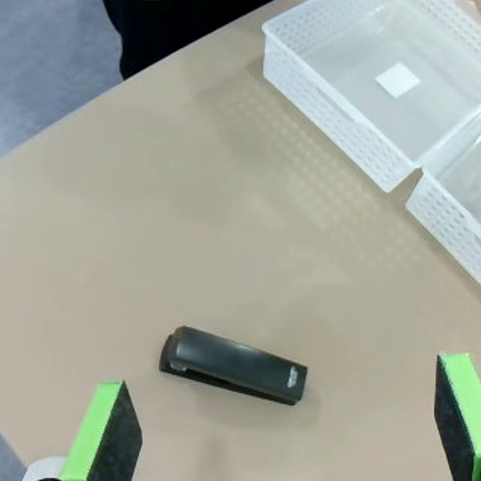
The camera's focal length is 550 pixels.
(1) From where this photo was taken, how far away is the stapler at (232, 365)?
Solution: 41.2 cm
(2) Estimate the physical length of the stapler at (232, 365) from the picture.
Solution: 11.6 cm
